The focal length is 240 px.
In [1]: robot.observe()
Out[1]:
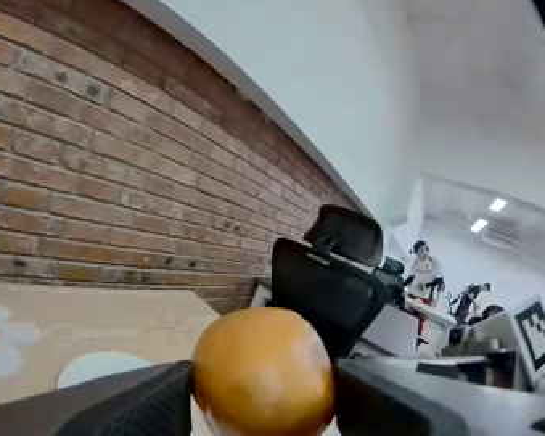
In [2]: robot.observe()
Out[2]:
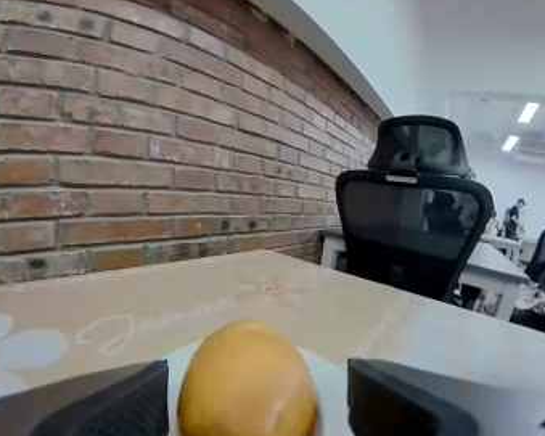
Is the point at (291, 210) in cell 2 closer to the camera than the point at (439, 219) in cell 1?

Yep.

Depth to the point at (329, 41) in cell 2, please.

29.2 inches.

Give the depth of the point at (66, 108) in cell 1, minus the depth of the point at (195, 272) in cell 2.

3.6 inches.

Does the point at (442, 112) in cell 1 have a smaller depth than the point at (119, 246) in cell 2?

Nope.

